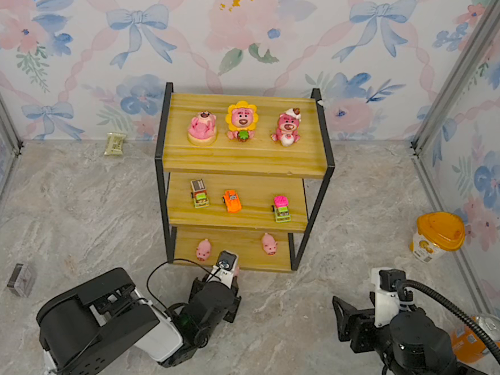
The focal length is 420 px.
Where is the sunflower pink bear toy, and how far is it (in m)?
(242, 117), 0.721 m
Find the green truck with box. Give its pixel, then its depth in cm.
(198, 188), 85.5 cm
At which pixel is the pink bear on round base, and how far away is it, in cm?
(204, 130), 72.8 cm
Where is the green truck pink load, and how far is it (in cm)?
(281, 207), 83.7 cm
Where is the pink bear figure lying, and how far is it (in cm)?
(287, 127), 71.6 cm
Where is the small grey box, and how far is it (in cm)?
(21, 280), 90.6 cm
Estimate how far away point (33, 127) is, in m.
1.224
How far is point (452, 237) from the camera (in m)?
0.910
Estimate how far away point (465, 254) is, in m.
1.056
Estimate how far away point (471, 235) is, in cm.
104.6
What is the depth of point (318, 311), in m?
0.916
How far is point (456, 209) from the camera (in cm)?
110.7
